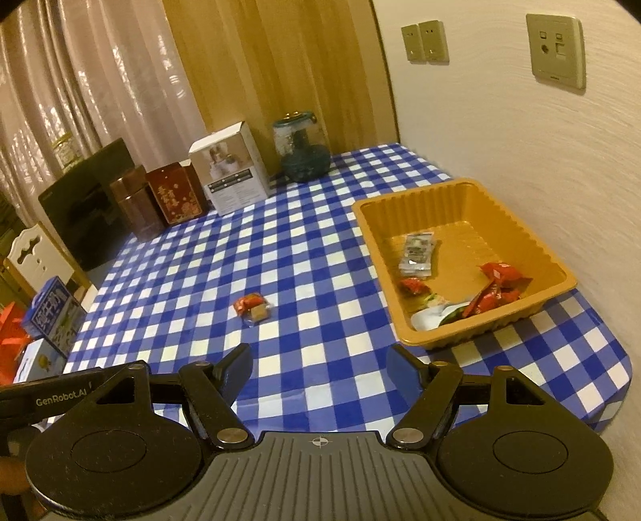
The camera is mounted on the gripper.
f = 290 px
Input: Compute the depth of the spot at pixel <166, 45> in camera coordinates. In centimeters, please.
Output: It's roughly 106.4 centimeters from the lens.
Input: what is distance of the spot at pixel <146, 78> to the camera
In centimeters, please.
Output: Around 115.2 centimeters.
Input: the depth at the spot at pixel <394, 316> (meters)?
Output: Roughly 0.277 meters from the viewpoint.
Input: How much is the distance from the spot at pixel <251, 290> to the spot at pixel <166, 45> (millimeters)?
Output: Roughly 1536 millimeters.
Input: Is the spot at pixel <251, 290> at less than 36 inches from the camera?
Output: yep
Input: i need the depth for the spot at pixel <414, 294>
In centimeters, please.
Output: It's 36.4 centimeters away.
